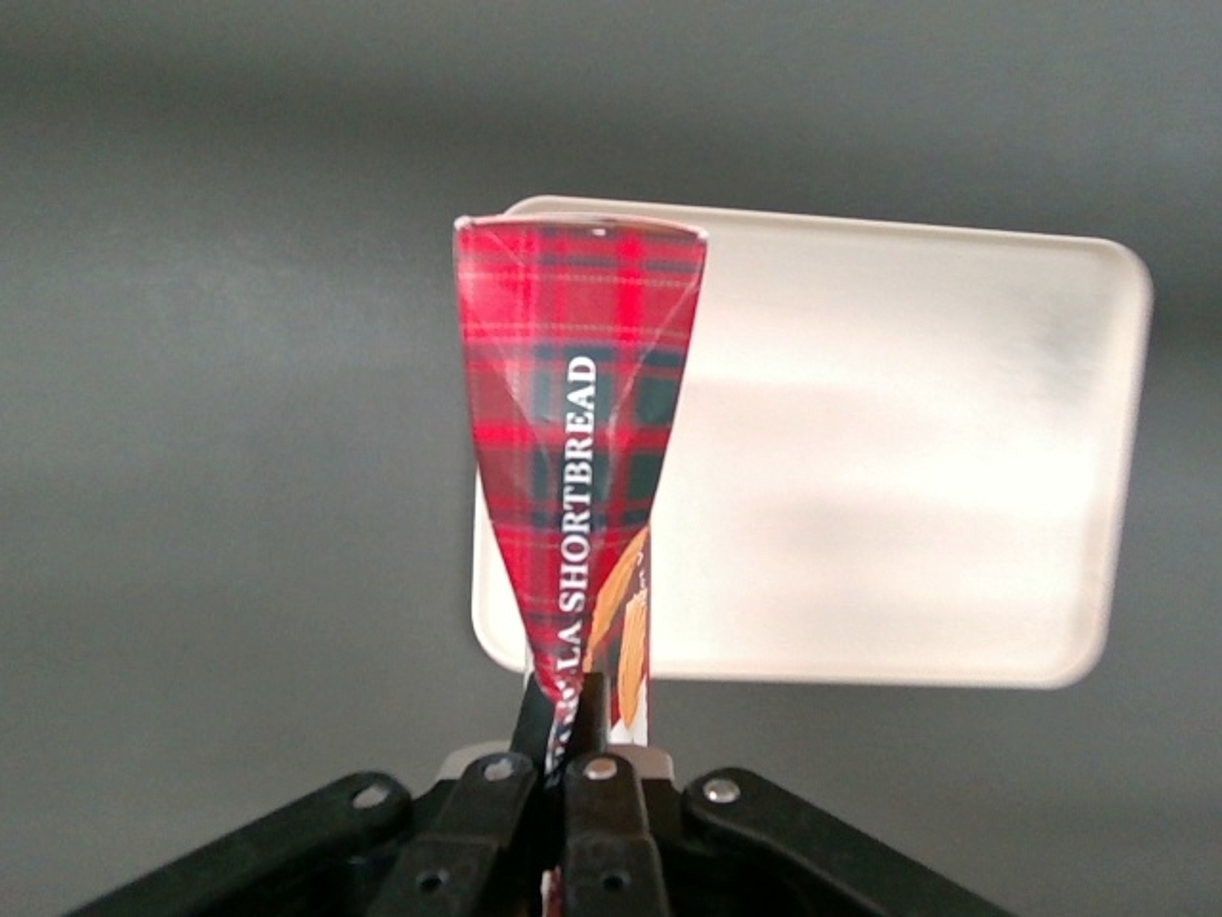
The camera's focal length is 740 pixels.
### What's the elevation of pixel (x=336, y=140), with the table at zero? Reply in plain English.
Relative to the table, the height of pixel (x=336, y=140) is 0.0 inches.

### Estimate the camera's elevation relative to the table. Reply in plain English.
The camera is 16.4 inches above the table.

